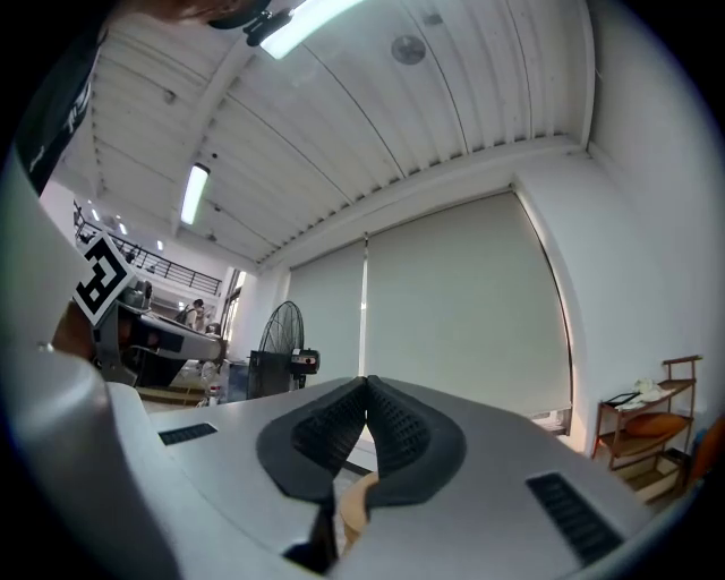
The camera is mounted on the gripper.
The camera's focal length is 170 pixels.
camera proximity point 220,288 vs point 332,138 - point 332,138
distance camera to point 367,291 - 6.7 feet
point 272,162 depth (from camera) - 5.4 feet
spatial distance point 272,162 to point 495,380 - 10.3 feet
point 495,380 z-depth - 3.4 feet
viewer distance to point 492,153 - 4.2 feet
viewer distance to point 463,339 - 4.3 feet
